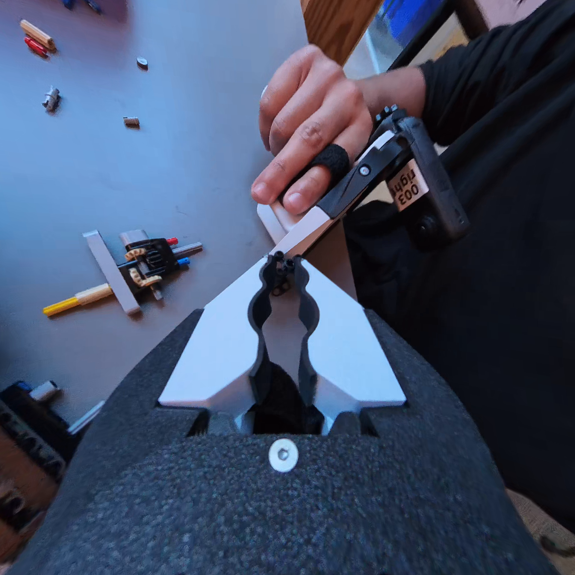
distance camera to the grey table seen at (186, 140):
0.201 metres
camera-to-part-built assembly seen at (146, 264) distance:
0.154 metres
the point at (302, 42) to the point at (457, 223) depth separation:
0.129 metres
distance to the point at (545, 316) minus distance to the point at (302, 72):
0.035 metres
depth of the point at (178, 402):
0.064 metres
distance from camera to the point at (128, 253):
0.147 metres
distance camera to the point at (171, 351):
0.078 metres
